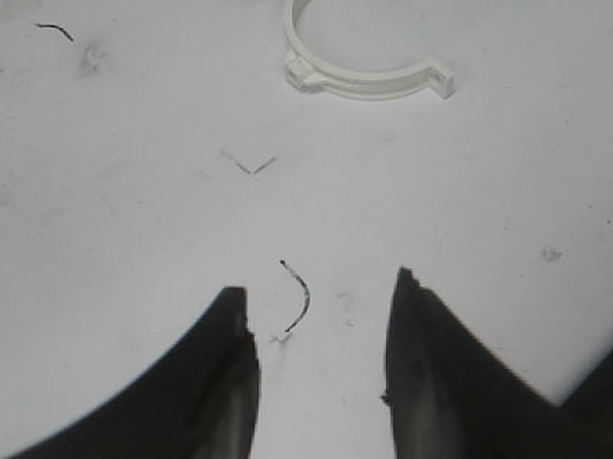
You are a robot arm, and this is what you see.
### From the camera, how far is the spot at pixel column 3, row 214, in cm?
Around 40.9 cm.

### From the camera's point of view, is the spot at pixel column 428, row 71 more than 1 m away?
No.

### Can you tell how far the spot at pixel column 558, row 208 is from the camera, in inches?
Around 15.3 in.

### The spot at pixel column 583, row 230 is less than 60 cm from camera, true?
Yes.

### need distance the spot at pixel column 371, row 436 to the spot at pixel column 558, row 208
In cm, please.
Around 16.8 cm.

